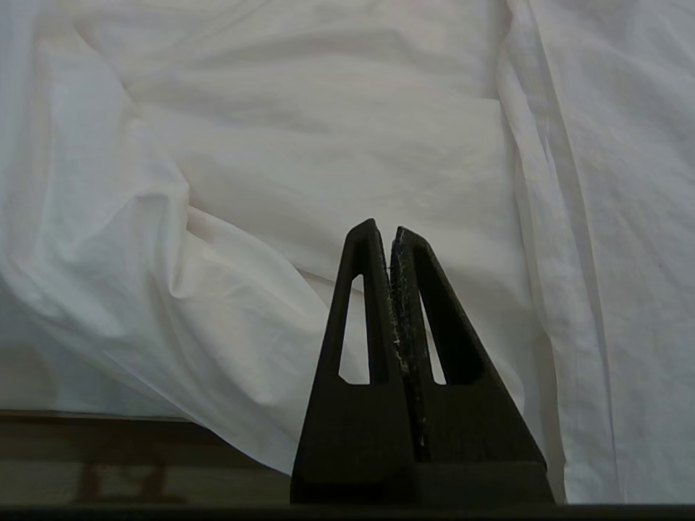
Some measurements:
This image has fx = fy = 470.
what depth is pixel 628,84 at 0.291 meters
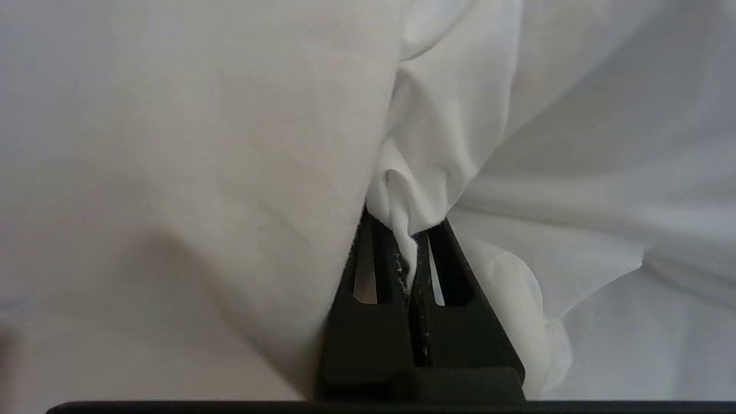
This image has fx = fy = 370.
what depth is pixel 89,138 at 0.130 meters
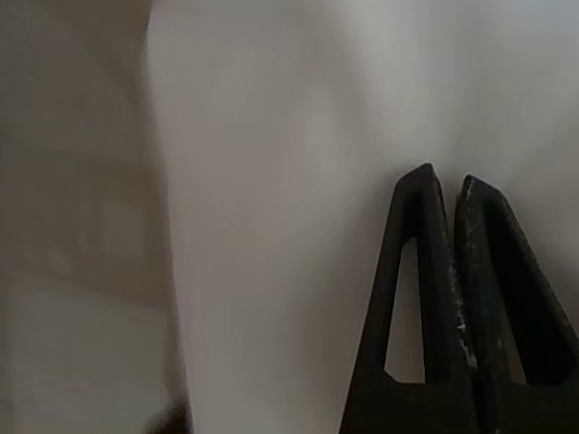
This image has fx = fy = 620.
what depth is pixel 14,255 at 1.017 meters
